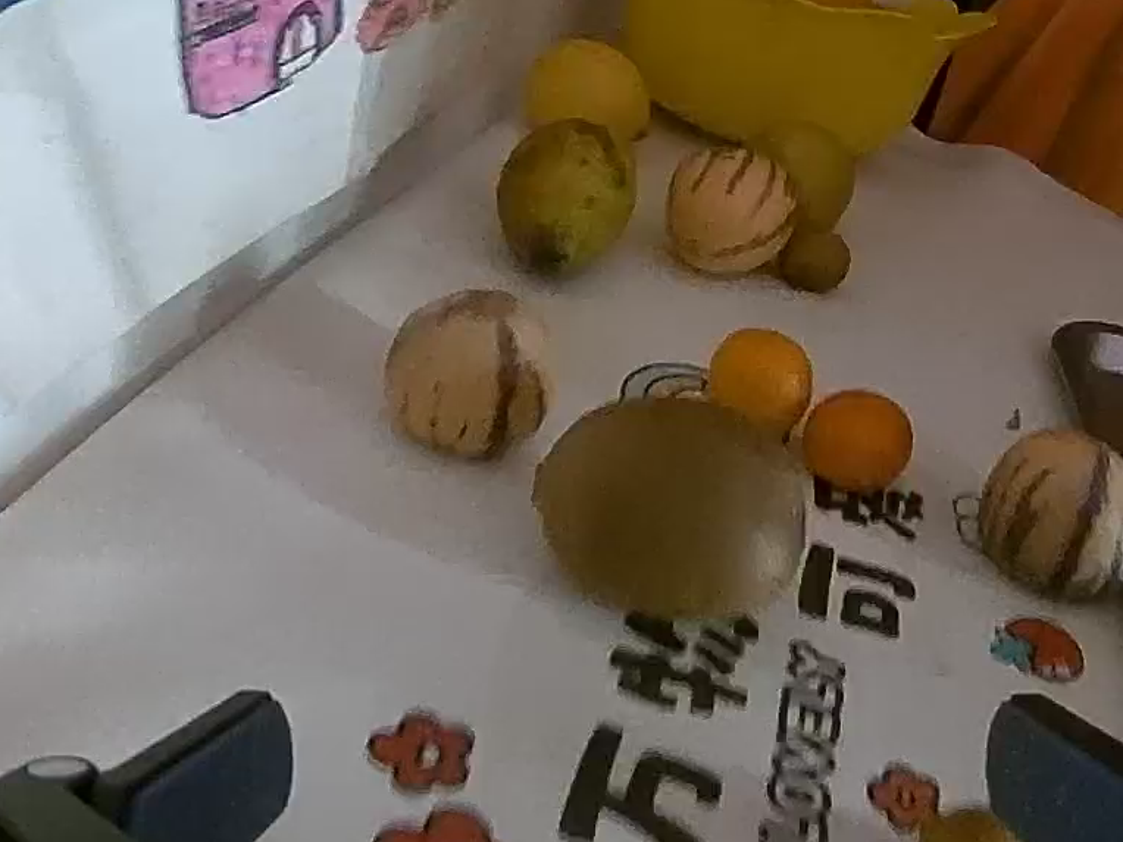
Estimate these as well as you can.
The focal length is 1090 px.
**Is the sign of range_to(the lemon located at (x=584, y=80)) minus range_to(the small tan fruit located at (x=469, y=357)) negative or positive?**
positive

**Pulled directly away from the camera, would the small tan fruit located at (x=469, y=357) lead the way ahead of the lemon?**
no

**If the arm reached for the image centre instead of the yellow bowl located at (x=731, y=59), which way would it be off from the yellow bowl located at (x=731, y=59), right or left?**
left

